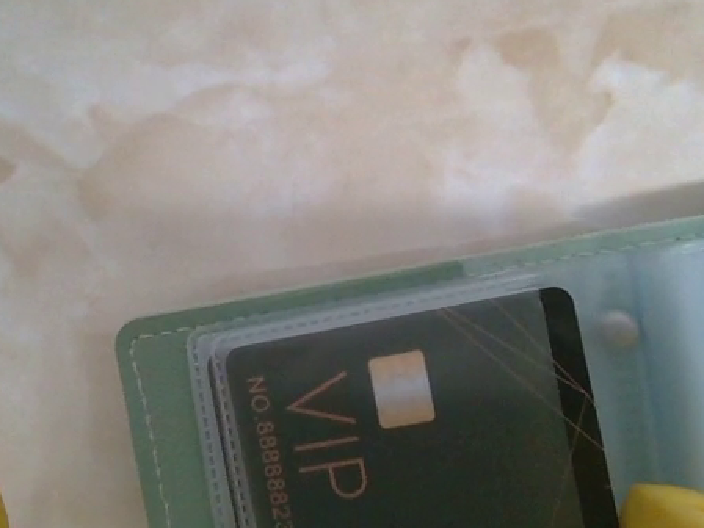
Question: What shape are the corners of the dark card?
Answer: Rounded

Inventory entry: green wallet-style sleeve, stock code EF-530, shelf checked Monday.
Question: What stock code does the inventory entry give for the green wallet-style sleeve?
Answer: EF-530

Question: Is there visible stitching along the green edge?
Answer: Yes, there is

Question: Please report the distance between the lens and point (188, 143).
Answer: Its depth is about 0.105m.

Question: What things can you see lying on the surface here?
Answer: A green card holder and a dark card

